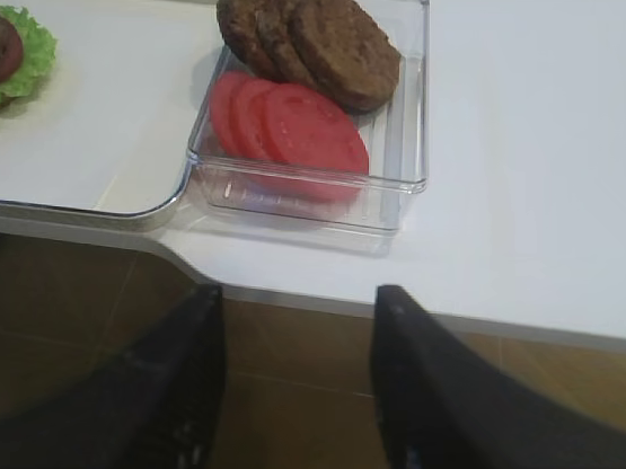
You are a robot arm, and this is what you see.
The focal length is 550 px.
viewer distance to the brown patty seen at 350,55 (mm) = 375
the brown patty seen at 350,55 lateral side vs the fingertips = right
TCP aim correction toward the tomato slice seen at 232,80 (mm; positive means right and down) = [-40, -20]
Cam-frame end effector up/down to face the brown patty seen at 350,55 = up
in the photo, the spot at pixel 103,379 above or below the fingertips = below
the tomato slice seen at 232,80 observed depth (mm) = 334
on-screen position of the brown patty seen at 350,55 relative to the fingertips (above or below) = above
